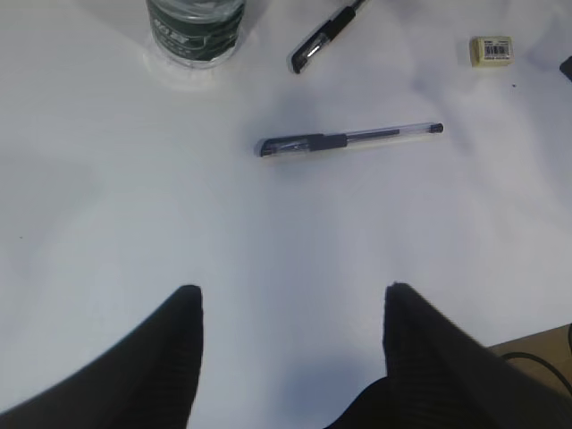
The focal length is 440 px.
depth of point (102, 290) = 11.8 inches
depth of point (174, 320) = 3.8 inches
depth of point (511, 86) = 14.9 inches
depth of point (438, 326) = 3.7 inches
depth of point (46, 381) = 11.4 inches
